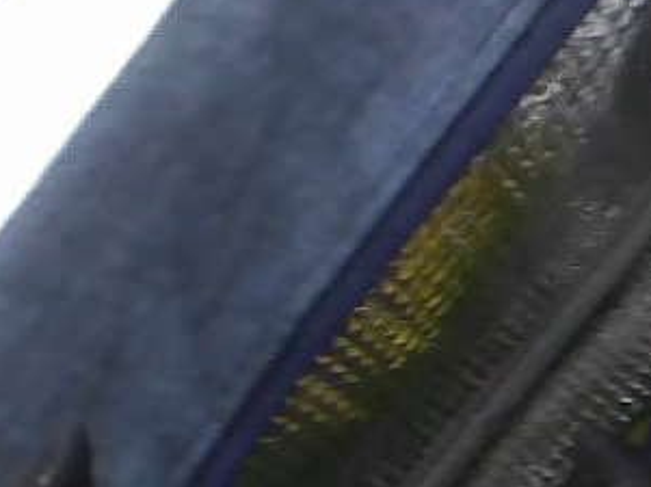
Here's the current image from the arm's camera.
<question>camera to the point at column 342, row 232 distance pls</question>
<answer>From the viewpoint of this photo, the point at column 342, row 232 is 166 mm away.</answer>
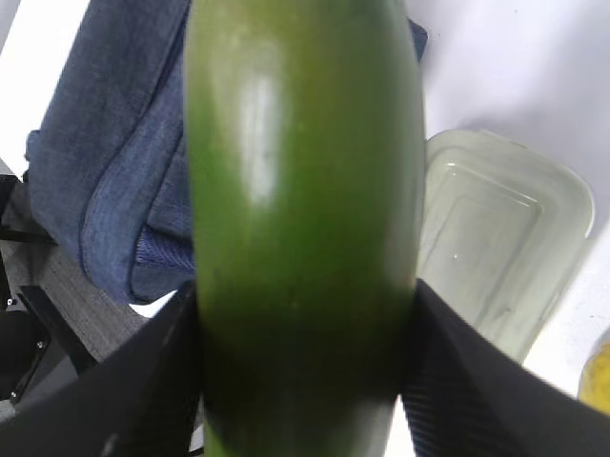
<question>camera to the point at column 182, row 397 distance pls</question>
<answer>From the viewpoint of this photo, the point at column 182, row 397 is 92 mm away.</answer>
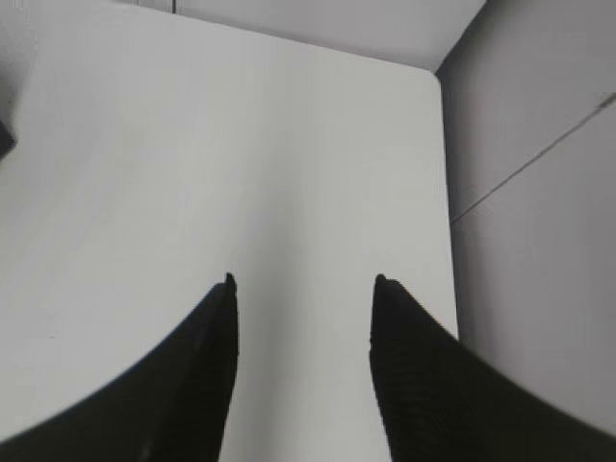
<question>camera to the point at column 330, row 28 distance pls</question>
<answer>From the viewpoint of this photo, the point at column 330, row 28 is 672 mm away.</answer>
